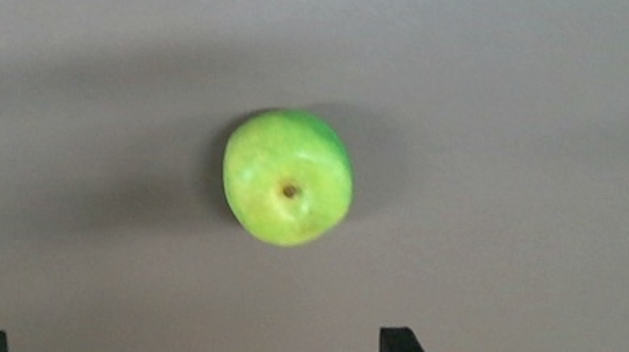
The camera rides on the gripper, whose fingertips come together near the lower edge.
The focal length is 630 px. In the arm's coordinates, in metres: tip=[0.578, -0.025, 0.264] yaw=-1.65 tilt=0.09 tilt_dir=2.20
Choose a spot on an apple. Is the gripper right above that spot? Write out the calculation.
Apple: at (285, 166)
Where the gripper would land: (238, 152)
Gap right in the image ≈ 0.028 m
Gap up in the image ≈ -0.006 m
Image right, in the arm's axes = (cos(yaw), sin(yaw)) = (cos(-1.65), sin(-1.65)) = (-0.079, -0.997)
Image up, in the arm's axes = (-sin(yaw), cos(yaw)) = (0.997, -0.079)
Move = gap right * image right + gap up * image up = 0.028 * (-0.079, -0.997) + (-0.006) * (0.997, -0.079) = (-0.008, -0.027) m
Target = tip + move = (0.578, -0.025) + (-0.008, -0.027) = (0.570, -0.052) m
Distance to move = sqrt((-0.008)^2 + (-0.027)^2) = 0.028 m
Lined up (within 0.02 m)? 0.028 >= 0.02, so no
